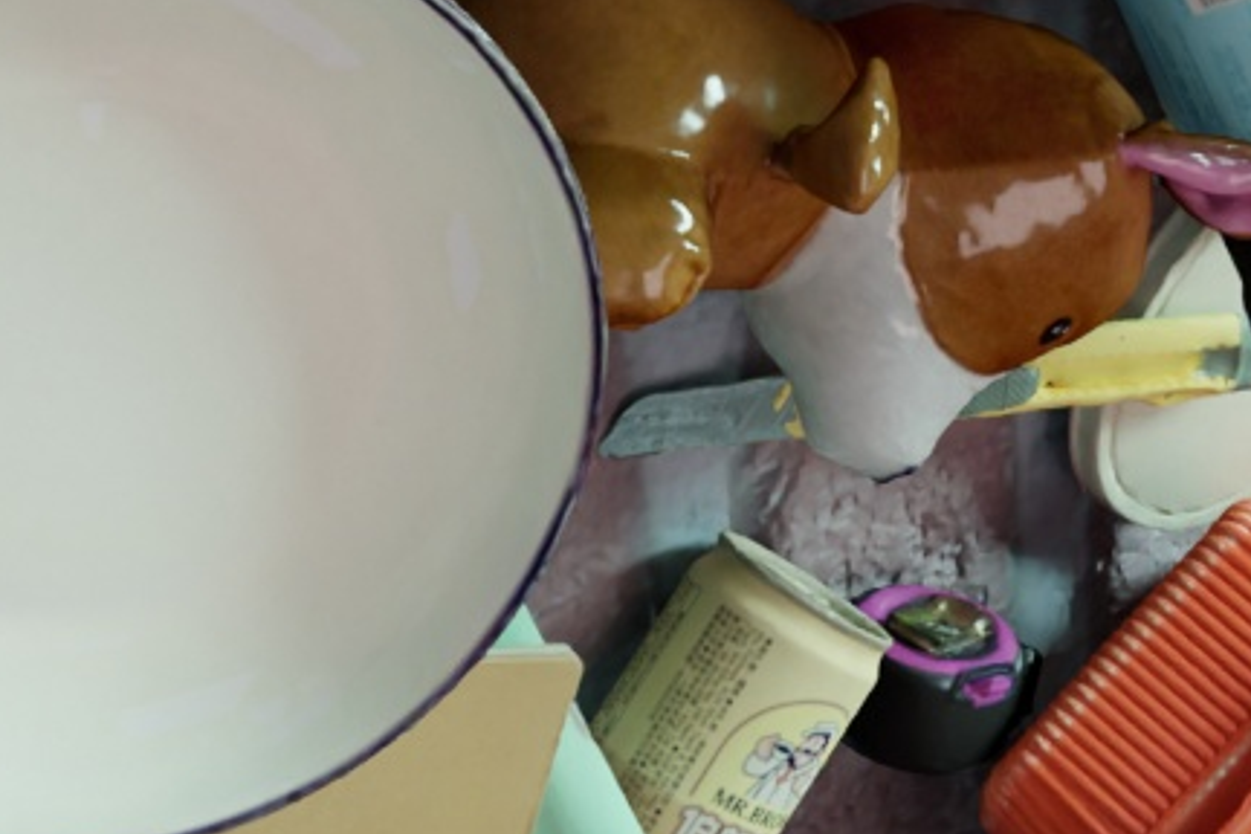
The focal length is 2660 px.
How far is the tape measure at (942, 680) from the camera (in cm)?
74.9
